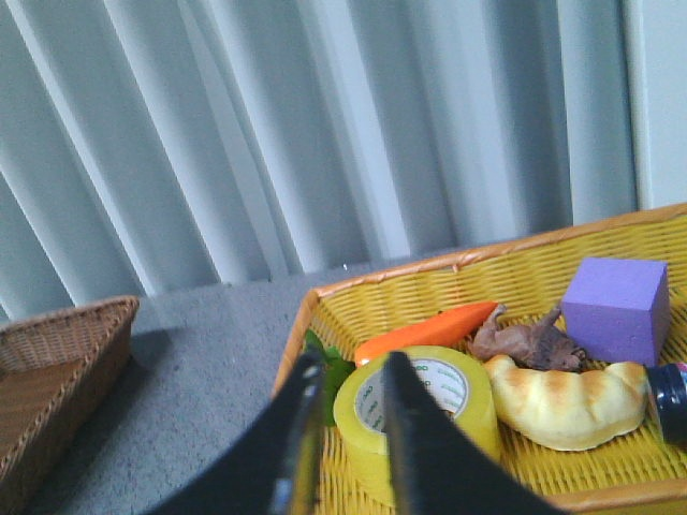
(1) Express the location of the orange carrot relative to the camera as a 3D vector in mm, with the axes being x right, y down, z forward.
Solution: 86, 71, 457
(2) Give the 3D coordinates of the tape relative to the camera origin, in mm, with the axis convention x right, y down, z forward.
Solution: 78, 95, 375
